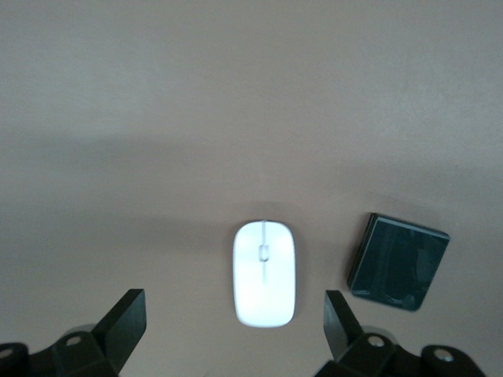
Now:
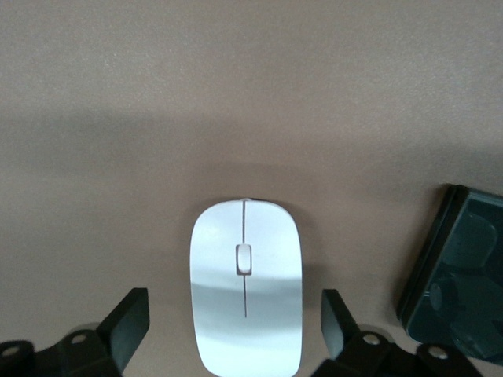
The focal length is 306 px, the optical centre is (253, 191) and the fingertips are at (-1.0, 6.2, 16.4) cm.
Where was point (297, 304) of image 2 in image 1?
[292, 277]
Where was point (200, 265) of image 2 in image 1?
[239, 256]
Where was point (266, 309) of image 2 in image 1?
[275, 280]
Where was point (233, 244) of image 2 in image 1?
[257, 245]
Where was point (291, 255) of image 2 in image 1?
[289, 251]
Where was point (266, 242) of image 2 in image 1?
[276, 243]
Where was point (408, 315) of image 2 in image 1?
[351, 281]
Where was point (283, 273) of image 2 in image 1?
[285, 260]
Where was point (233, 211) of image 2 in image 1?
[257, 227]
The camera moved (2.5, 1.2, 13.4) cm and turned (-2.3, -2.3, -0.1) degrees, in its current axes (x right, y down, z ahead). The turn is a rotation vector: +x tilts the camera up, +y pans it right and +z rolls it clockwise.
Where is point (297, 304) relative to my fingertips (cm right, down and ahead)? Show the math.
Match in image 1: (292, 277)
Lens distortion: small
Without the rotation = (292, 277) rotated by (2.3, 2.3, 0.1) degrees = (304, 264)
Parallax in y = 264 - 304 = -40 px
Pixels from centre = 264 - 191 = 73 px
Depth = (focal length * move down - pixels from centre * move ahead) / parallax = (306 * 1.2 - 73 * 13.4) / (-40) = (367.2 - 978.2) / (-40) = -611 / (-40) = 15.3 cm
Right of the camera = (x - centre x) * depth / focal length = (297 - 253) * 15.3 / 306 = 2.2 cm
Down from the camera = (y - centre y) * depth / focal length = (304 - 191) * 15.3 / 306 = 5.7 cm
From the fingertips = (right, down, depth) - fingertips = (2.2, 5.7, 15.3) - (-1.0, 6.2, 16.4) = (3.2, -0.5, -1.1) cm
If I closed now, would that point be between the fingertips? maybe
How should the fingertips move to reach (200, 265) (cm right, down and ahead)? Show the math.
Match in image 1: (239, 256)
Lens distortion: small
Without the rotation = (239, 256) rotated by (2.3, 2.3, 0.1) degrees = (251, 243)
Parallax in x = 251 - 200 = 51 px
Pixels from centre = 251 - 253 = -2 px
Depth = (focal length * move right - pixels from centre * move ahead) / parallax = (306 * 2.5 - (-2) * 13.4) / 51 = (765 - (-26.8)) / 51 = 791.8 / 51 = 15.5 cm
Right of the camera = (x - centre x) * depth / focal length = (200 - 253) * 15.5 / 306 = -2.7 cm
Down from the camera = (y - centre y) * depth / focal length = (265 - 191) * 15.5 / 306 = 3.7 cm
From the fingertips = (right, down, depth) - fingertips = (-2.7, 3.7, 15.5) - (-1.0, 6.2, 16.4) = (-1.7, -2.5, -0.9) cm
If I closed now, would that point be between the fingertips? no
